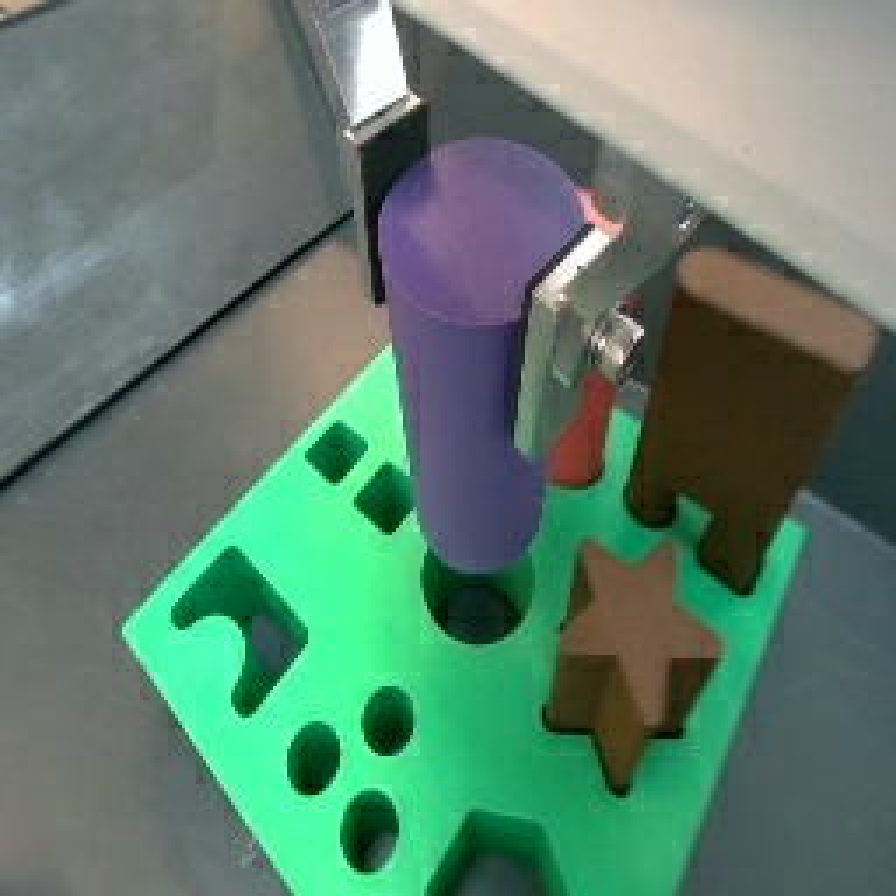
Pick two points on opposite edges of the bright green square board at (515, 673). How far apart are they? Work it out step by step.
Real size ≈ 24.6 cm
Opposite edges: (190, 555), (726, 750)
Apparent size = sqrt((726 - 190)^2 + (750 - 555)^2) = 570 px
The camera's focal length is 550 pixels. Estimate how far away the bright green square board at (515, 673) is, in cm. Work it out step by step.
Distance = focal length * real size / apparent size = 550 * 24.6 / 570 = 23.7 cm
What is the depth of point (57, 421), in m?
0.379
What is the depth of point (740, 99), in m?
0.061
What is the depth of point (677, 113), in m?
0.066
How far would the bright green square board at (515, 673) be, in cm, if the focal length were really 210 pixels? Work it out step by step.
Distance = focal length * real size / apparent size = 210 * 24.6 / 570 = 9.1 cm
